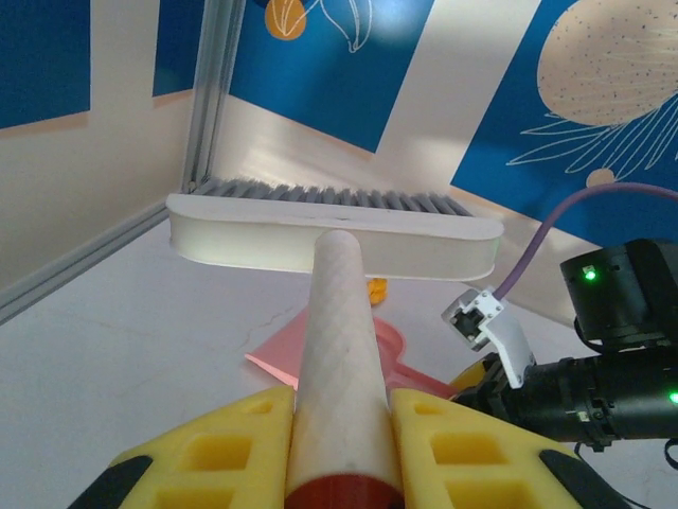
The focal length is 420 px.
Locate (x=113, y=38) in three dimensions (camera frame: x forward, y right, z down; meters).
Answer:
(0.431, -0.236, -0.225)

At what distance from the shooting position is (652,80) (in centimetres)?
51.9

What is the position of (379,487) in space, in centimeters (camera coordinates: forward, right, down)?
(6.7, 0.6, 3.8)

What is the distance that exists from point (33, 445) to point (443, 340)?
0.41 metres

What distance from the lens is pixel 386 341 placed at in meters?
0.46

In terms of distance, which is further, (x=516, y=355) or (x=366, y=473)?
(x=516, y=355)

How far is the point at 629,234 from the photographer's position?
0.61 metres

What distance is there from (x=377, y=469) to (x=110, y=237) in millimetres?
508

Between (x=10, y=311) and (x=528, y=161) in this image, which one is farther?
(x=528, y=161)

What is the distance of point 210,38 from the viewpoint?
0.59m

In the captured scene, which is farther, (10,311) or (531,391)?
(10,311)

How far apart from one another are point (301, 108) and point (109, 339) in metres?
0.43

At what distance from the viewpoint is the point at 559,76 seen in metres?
0.54

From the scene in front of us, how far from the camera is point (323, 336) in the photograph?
107mm

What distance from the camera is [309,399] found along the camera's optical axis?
0.286ft

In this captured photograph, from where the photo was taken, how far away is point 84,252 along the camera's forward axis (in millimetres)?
456

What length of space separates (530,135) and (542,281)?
238mm
